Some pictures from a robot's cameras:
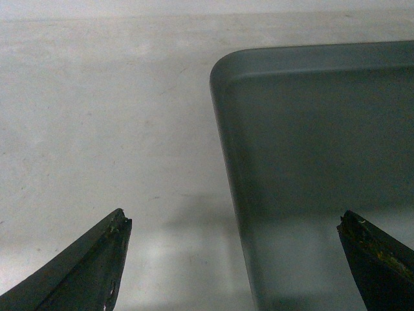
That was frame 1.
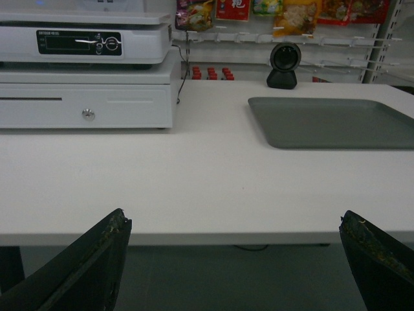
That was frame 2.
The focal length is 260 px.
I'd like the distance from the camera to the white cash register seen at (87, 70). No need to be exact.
Roughly 441mm
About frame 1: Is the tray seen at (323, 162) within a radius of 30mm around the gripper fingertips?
No
